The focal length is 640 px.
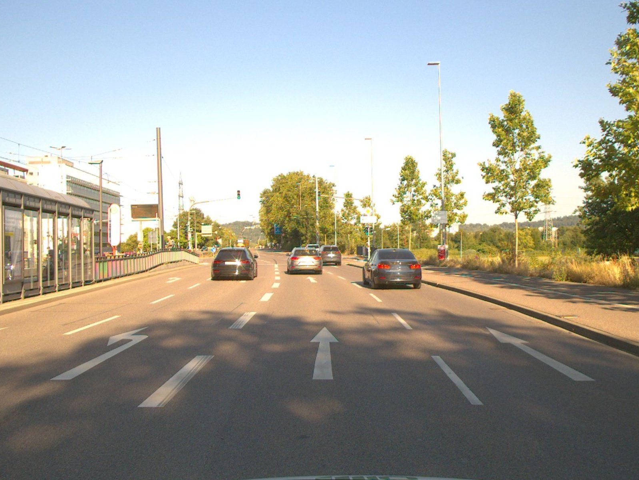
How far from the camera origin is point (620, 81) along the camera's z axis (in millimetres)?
17704

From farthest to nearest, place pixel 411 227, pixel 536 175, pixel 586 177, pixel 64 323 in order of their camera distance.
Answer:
1. pixel 411 227
2. pixel 536 175
3. pixel 586 177
4. pixel 64 323

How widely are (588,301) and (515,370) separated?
8091 millimetres

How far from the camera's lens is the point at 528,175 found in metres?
30.0

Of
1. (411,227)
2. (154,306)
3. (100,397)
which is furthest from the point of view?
(411,227)

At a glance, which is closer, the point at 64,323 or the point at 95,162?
the point at 64,323

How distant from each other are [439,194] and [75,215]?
91.5 feet

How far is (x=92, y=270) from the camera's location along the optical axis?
79.7 feet

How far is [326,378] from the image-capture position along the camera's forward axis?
765cm

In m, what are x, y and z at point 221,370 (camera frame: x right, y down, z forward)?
(-1.23, 1.55, 8.13)

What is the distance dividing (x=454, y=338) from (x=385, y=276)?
1141 centimetres

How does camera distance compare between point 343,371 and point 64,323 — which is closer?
point 343,371

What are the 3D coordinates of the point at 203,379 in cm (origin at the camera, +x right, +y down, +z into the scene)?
(-135, 155, 759)

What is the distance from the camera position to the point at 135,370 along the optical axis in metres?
8.08

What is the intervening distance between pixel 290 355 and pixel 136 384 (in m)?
2.55

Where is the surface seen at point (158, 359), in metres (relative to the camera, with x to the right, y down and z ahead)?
(-2.22, 1.57, 8.94)

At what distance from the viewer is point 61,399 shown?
22.0ft

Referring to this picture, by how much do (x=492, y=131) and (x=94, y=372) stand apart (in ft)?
85.2

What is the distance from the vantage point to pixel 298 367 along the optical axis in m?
8.32

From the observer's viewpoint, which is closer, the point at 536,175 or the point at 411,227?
the point at 536,175

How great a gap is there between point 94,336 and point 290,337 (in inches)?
133

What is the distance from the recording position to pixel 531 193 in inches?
1206

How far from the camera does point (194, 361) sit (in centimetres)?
880
